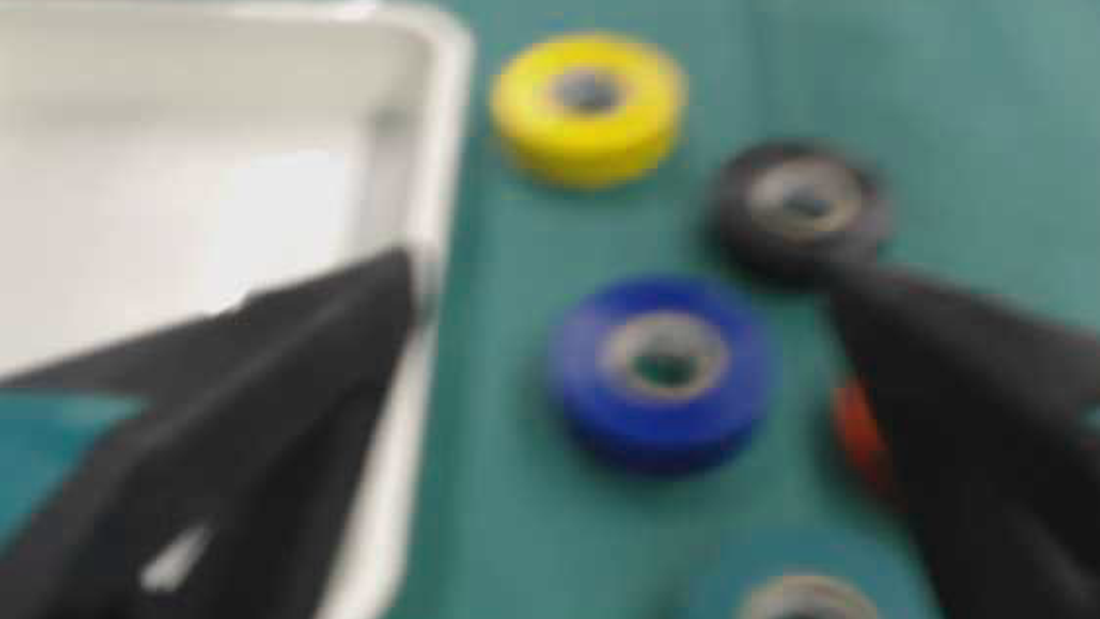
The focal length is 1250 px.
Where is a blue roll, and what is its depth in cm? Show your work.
Pixel: (658, 363)
Endpoints: (550, 376), (768, 376)
Size in pixels = 768 − 550 = 218 px
Physical size ≈ 7.2 cm
Depth = focal length × physical size / size in pixels = 1250 × 7.2 / 218 = 41.3 cm
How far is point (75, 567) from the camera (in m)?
0.089
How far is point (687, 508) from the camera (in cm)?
39.7
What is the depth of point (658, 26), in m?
0.595
